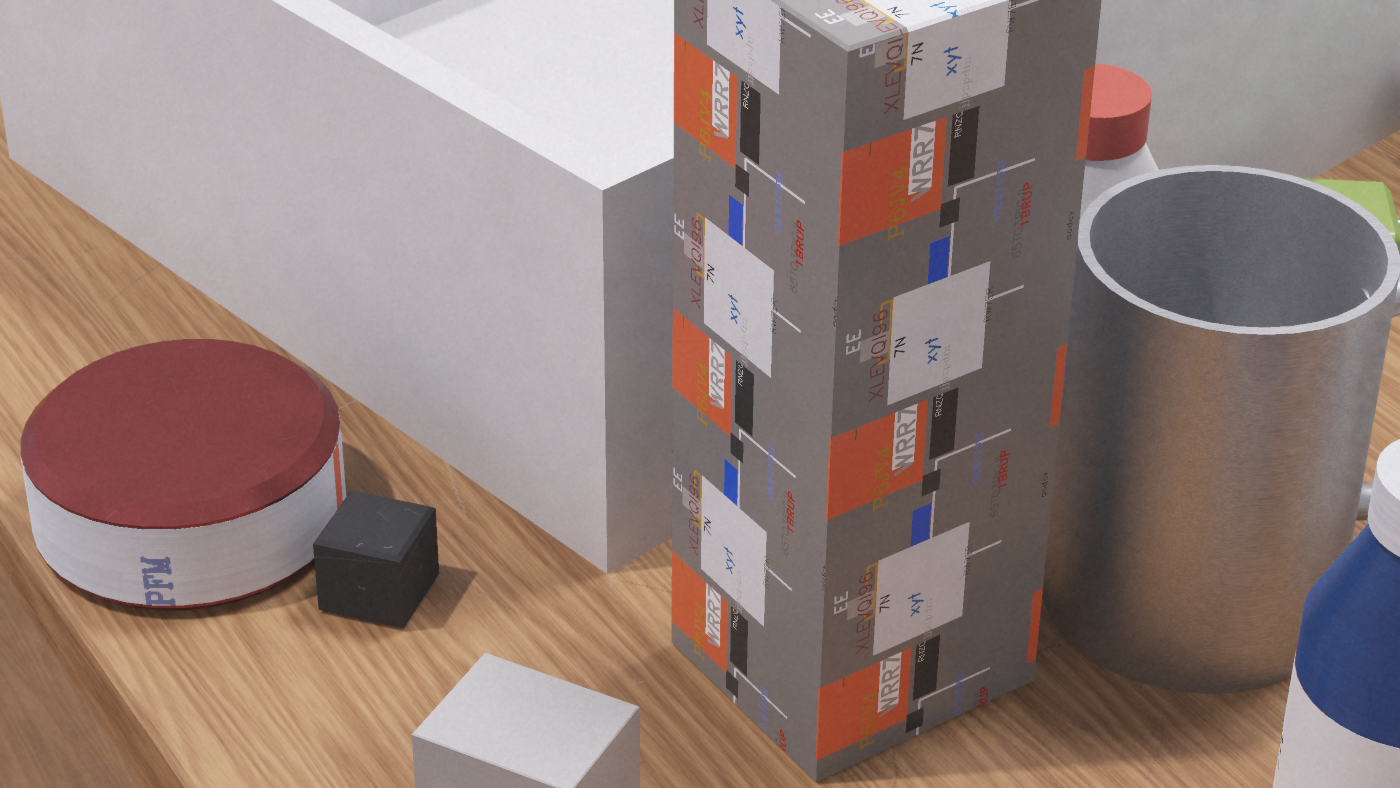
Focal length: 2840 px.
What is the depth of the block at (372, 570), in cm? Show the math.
Real size ~ 3.2 cm
Edge pixels: (363, 619), (388, 498)
Size in the image = sqrt((388 - 363)**2 + (619 - 498)**2) = 124 px
Distance = focal length * real size / size in the image = 2840 * 3.2 / 124 = 73.3 cm
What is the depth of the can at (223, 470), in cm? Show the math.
Real size ~ 8.3 cm
Edge pixels: (26, 489), (342, 460)
Size in the image = sqrt((342 - 26)**2 + (489 - 460)**2) = 317 px
Distance = focal length * real size / size in the image = 2840 * 8.3 / 317 = 74.4 cm
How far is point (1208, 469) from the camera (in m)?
0.69
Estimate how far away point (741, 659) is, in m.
0.71
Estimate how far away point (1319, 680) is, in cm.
59.9
